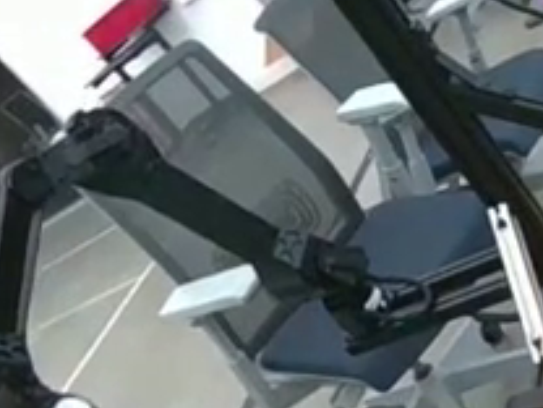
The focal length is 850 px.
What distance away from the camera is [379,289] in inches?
38.05

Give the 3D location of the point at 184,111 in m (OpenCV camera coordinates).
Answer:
(-0.191, -0.211, 2.067)

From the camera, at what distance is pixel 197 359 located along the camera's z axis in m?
3.545

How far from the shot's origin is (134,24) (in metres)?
5.581

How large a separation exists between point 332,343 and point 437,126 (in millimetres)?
998

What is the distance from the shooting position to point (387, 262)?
1.778 m

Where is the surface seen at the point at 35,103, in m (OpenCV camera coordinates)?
(-1.369, -0.581, 5.435)

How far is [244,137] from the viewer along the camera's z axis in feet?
6.836

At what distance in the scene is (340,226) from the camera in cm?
206.2

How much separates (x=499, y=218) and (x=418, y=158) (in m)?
1.418

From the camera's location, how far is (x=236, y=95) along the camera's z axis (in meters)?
2.090

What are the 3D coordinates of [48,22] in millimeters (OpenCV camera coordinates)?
(-1297, -1071, 5503)

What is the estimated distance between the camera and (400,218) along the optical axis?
190.3cm

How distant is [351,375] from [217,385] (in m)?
1.682

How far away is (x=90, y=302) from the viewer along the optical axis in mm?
5264
